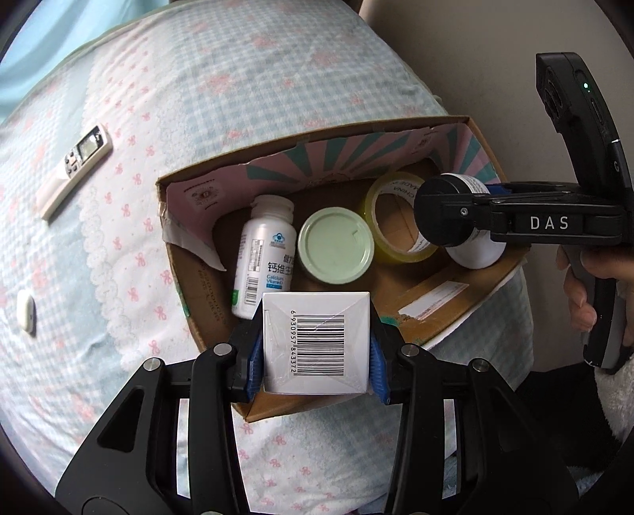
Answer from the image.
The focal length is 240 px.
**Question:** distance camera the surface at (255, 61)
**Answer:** ~27.5 cm

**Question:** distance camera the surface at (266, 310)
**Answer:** ~8.7 cm

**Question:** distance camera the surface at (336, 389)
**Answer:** ~7.9 cm

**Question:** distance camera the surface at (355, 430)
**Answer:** ~21.3 cm

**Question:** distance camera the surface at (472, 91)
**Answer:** ~40.1 cm

